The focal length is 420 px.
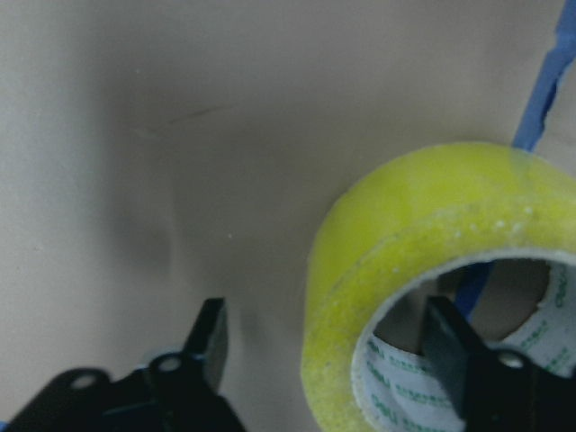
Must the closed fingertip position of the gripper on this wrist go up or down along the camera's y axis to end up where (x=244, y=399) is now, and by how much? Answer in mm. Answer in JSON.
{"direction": "down", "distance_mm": 49}

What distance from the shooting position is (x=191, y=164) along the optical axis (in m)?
0.153

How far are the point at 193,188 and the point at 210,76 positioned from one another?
41 millimetres

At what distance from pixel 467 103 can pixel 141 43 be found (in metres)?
0.109

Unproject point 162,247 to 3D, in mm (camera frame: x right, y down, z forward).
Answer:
(-53, 13, 168)

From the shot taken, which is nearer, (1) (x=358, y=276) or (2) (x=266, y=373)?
(1) (x=358, y=276)

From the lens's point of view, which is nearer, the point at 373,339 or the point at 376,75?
the point at 376,75

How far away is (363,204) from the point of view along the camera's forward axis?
134 mm

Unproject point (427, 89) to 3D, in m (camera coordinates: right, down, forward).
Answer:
(0.044, -0.041, 0.138)

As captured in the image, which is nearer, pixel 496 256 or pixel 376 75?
pixel 496 256

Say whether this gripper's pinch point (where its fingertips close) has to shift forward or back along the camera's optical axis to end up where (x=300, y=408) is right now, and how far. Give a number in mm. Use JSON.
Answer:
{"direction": "forward", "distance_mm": 41}

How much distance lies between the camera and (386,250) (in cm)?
10.9

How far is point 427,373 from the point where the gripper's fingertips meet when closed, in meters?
0.053

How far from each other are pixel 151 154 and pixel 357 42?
81mm

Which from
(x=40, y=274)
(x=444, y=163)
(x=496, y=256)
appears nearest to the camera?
(x=496, y=256)

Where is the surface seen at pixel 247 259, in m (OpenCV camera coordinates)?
(-0.019, 0.018, 0.168)

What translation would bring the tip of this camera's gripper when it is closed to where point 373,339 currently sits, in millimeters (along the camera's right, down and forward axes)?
(21, 14, 17)

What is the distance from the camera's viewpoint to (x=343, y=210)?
0.144m

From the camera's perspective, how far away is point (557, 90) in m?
0.136

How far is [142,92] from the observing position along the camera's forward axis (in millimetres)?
143

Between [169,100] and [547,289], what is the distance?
6.28 inches

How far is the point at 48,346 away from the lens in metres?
0.192

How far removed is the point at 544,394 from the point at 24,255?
0.185 metres

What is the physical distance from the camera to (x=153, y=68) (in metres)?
0.140

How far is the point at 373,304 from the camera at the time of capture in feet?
0.375

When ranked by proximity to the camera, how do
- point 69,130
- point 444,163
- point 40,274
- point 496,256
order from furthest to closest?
point 40,274, point 69,130, point 444,163, point 496,256

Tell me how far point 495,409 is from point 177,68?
5.10 inches
